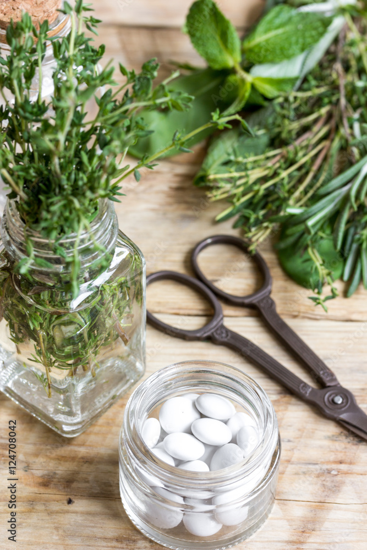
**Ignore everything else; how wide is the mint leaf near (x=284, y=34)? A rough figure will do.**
21 millimetres

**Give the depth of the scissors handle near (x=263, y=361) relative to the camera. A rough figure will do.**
313 millimetres

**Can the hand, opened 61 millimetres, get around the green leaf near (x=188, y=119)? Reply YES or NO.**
YES

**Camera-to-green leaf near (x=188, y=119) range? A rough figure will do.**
377 millimetres

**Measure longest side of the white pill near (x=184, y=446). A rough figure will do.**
12 millimetres

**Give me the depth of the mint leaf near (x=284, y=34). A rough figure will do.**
370 millimetres

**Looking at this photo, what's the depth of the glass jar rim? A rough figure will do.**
255 millimetres

